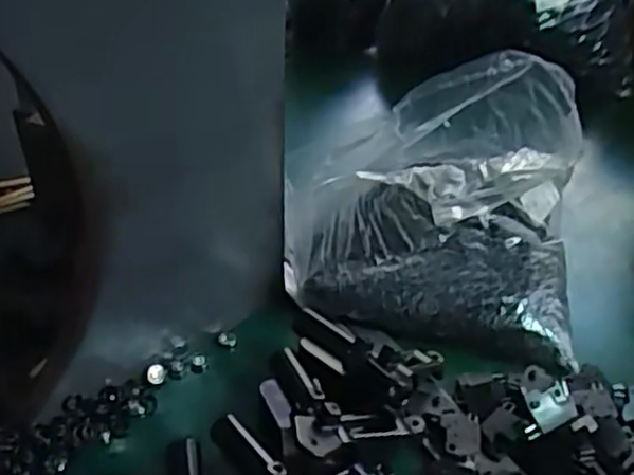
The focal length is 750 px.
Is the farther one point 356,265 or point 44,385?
point 356,265

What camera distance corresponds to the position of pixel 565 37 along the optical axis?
83.2 centimetres

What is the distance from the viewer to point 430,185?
0.496 m

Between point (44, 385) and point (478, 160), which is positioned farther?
point (478, 160)

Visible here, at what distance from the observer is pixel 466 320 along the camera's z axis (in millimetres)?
511

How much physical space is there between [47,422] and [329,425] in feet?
0.546

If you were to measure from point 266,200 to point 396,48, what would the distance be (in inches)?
17.53

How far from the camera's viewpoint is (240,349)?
0.507 m

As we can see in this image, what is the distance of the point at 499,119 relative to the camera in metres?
0.508

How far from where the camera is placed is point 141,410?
0.463 meters

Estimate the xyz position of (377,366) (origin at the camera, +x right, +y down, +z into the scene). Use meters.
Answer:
(0.034, 0.073, 0.426)

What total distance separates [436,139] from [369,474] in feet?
0.749

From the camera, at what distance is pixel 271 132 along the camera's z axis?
51.3cm

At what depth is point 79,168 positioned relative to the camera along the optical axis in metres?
0.509

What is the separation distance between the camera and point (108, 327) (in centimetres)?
49.4

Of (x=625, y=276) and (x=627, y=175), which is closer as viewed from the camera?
(x=625, y=276)

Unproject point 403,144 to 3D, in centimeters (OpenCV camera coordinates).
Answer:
(5.7, -6.1, 49.3)

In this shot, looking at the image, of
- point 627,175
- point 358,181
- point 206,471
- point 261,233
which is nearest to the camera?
point 206,471

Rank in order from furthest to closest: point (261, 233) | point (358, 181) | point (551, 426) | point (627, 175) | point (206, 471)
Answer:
point (627, 175) > point (261, 233) > point (358, 181) > point (551, 426) > point (206, 471)

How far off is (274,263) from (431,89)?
0.175 metres

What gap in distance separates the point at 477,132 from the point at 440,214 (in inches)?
2.91

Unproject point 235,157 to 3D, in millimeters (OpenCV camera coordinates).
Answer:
(-57, -56, 521)

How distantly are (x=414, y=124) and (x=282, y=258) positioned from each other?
14.4 centimetres
